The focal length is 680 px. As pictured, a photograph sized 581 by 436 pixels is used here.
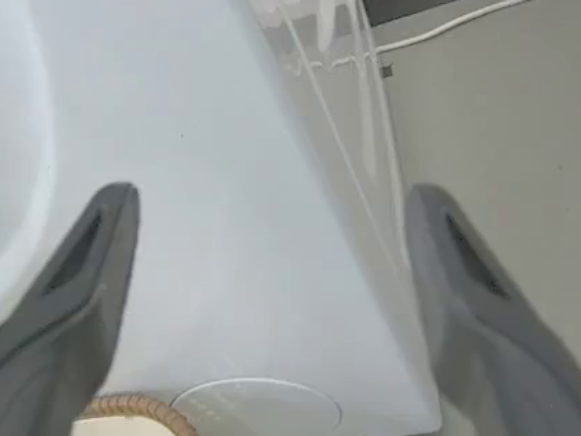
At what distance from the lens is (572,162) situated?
2.016ft

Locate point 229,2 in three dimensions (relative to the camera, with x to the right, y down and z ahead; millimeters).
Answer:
(-21, -73, 220)

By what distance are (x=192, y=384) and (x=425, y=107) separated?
17.00 inches

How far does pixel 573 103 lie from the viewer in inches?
25.70

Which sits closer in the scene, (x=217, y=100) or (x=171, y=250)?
(x=217, y=100)

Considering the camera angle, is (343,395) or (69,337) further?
(343,395)

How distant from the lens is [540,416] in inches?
2.93

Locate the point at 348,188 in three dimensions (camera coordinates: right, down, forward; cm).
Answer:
(2.7, -1.5, 32.5)

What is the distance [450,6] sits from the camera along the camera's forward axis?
31.93 inches

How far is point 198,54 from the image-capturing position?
0.23 meters

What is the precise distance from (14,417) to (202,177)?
217mm

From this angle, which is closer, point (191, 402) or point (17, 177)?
point (17, 177)

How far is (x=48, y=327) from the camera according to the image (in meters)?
0.08

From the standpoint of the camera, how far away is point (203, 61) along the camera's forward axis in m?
0.24

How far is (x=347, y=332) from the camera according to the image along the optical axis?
374 mm

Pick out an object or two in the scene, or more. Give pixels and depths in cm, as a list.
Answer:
- washing machine (93, 19): 22.5 cm

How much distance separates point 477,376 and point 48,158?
23.4 centimetres

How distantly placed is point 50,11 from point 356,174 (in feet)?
0.61
